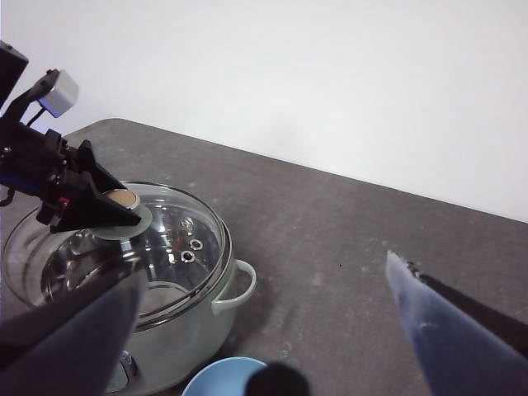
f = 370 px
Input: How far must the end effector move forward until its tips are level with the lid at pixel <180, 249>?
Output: Approx. 0.354m.
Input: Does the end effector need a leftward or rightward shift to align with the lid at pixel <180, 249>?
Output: Left.
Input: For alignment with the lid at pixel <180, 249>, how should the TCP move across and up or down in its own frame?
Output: 0.128m left, 0.191m down.
